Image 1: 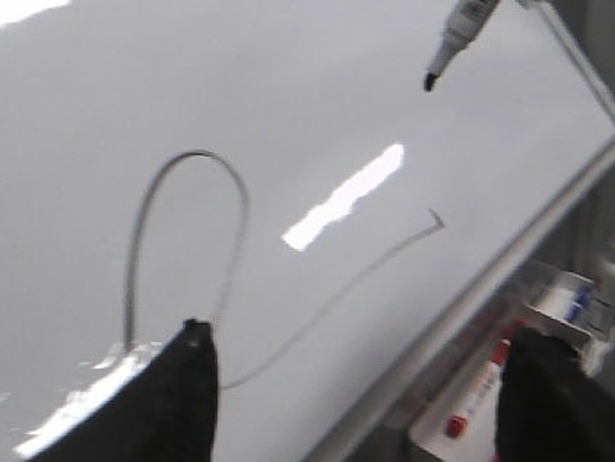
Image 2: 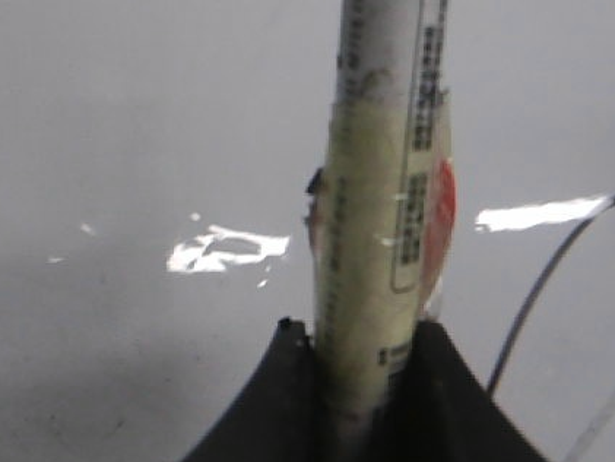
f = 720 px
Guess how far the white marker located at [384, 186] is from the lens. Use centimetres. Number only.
8.7
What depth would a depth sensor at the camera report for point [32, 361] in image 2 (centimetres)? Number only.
18.7
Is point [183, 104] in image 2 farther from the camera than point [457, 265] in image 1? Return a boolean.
False
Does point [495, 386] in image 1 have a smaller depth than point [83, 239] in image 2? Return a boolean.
False
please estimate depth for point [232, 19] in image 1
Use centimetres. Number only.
47.5
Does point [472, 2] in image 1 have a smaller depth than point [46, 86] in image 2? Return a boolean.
False
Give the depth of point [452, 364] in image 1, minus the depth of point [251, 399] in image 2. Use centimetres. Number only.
52.4
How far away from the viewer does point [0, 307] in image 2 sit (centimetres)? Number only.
18.4
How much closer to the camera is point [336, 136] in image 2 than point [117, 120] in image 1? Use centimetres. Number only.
32.0
